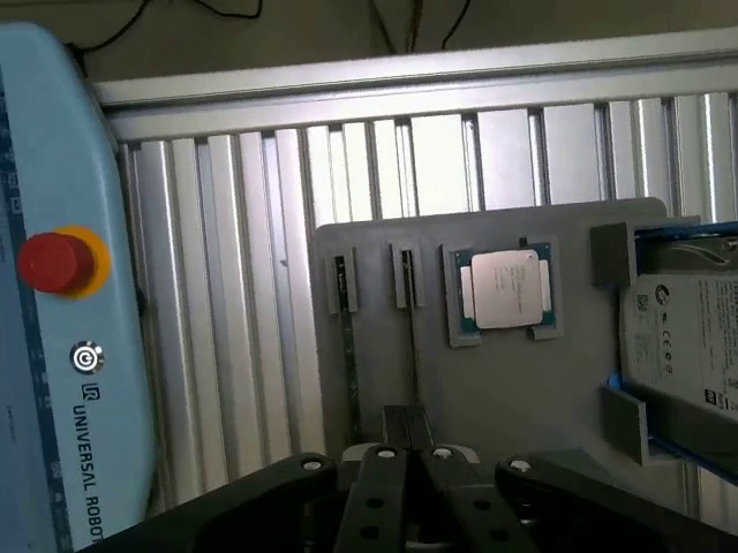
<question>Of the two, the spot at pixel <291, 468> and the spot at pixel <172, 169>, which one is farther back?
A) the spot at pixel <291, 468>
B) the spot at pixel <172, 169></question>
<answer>B) the spot at pixel <172, 169></answer>
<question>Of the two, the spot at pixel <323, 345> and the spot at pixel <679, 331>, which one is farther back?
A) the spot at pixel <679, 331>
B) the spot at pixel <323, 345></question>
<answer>B) the spot at pixel <323, 345></answer>
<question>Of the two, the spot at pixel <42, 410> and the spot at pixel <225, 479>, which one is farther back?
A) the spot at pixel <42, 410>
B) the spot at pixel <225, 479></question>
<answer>B) the spot at pixel <225, 479></answer>
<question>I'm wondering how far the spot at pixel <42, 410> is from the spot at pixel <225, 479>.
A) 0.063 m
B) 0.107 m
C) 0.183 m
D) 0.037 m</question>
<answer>B) 0.107 m</answer>
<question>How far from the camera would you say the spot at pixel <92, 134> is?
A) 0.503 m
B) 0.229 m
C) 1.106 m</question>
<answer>B) 0.229 m</answer>
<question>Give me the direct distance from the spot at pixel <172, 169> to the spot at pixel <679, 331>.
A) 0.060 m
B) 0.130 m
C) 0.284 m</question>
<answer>C) 0.284 m</answer>
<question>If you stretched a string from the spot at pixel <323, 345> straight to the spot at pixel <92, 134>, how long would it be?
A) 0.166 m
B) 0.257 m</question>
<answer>A) 0.166 m</answer>
